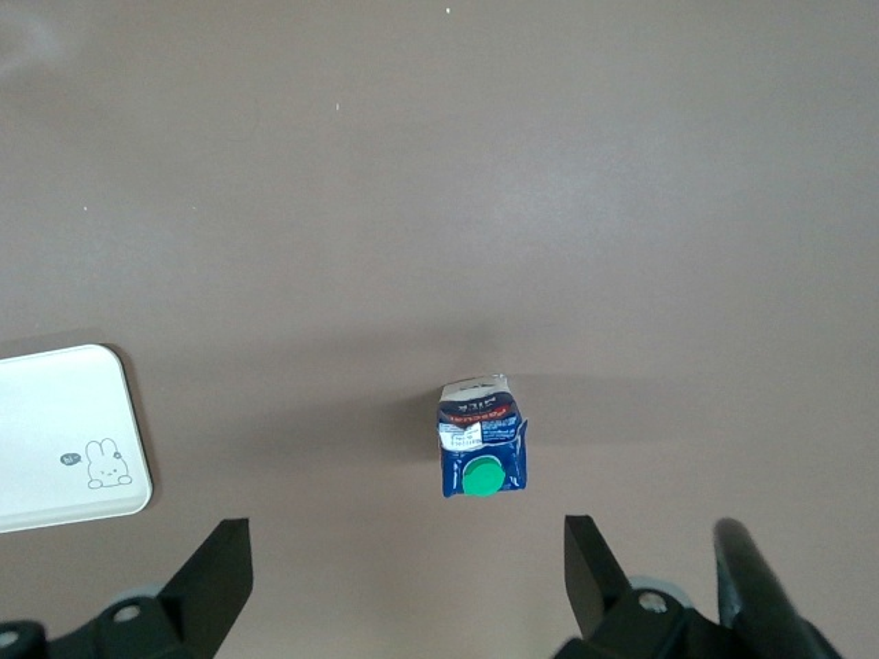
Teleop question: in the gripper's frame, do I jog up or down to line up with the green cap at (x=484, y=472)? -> Shift down.
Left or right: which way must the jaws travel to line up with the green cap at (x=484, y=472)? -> Right, as far as I can tell.
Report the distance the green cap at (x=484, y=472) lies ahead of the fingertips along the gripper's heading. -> 25.0cm or so.
